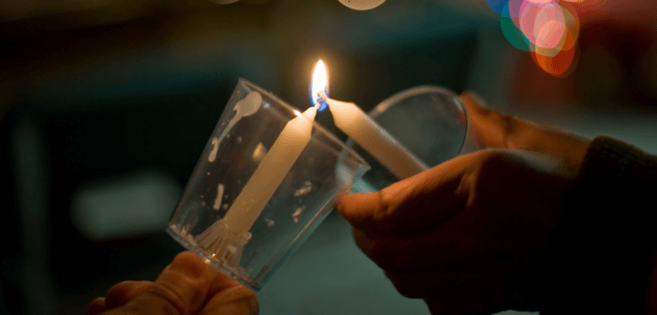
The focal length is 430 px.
Report the depth value at the cup base at (x=211, y=258). Measure in centimeters.
21.3 cm.
What's the camera's distance to the lit candle at (x=258, y=190)? Measure in centimeters.
20.0 cm.
Pixel (x=618, y=171) is how far from the camera? Measure in centimeters.
21.4 cm.
For this image, determine the depth of the candle flame. Measure in centimeters.
21.9 cm.
camera to pixel (x=242, y=145) distance pls
Measure in centimeters.
20.8 cm.
